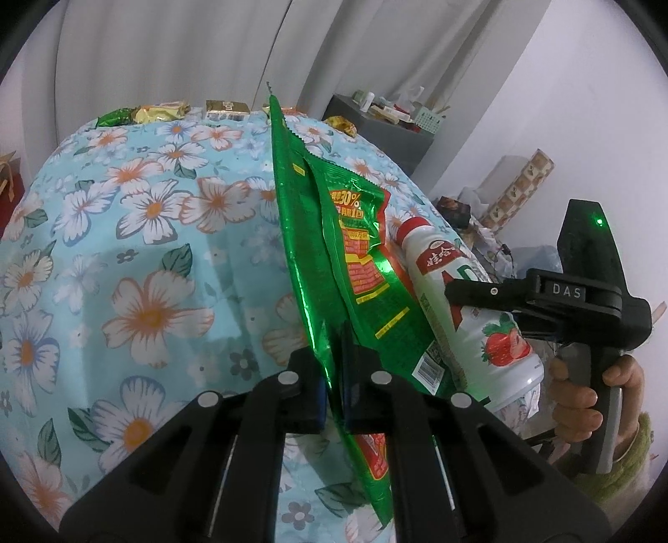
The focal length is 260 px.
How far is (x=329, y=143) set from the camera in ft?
1.181

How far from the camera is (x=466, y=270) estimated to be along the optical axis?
0.622ft

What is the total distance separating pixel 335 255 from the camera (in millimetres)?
147

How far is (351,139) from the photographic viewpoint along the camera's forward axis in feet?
1.392

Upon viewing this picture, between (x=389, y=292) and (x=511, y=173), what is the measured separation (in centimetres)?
194.2

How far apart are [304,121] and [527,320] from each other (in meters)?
0.405

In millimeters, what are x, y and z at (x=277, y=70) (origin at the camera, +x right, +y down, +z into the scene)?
(-235, -806, 812)

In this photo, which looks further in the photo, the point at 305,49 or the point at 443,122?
the point at 443,122

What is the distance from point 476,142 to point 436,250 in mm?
1509

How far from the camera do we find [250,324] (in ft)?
0.491

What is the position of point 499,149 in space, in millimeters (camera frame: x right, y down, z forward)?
(1162, -826, 1401)

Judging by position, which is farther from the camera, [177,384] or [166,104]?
[166,104]

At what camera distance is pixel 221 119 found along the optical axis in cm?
31.7

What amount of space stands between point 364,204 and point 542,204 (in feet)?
5.868

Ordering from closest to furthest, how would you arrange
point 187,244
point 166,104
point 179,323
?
point 179,323 → point 187,244 → point 166,104

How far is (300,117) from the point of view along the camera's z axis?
0.373 meters

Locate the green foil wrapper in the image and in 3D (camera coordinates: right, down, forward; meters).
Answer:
(334, 267), at (0.000, 0.000, 0.141)

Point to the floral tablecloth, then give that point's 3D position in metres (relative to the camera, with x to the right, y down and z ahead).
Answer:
[138, 250], at (-0.141, -0.012, 0.144)

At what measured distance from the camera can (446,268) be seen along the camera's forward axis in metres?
0.194
